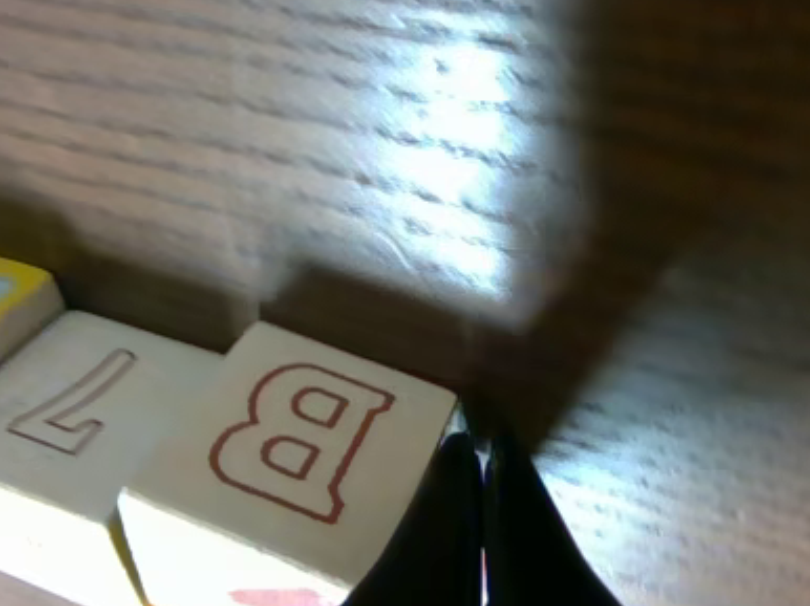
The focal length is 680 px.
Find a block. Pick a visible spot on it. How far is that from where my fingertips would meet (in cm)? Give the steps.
Where the fingertips would meet: pixel (470, 490), depth ≈ 9.5 cm
Block: pixel (51, 433), depth ≈ 9.1 cm
Ahead = object depth - fingertip depth = 9.1 - 9.5 = -0.4 cm
Right of the fingertips ≈ -5.6 cm
Down from the fingertips ≈ -0.9 cm
Total distance = sqrt(ahead^2 + right^2 + down^2) = sqrt((-0.4)^2 + (-5.6)^2 + (-0.9)^2) = 5.7 cm
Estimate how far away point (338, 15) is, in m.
0.064
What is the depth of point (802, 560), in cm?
8.9
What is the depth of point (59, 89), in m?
0.081
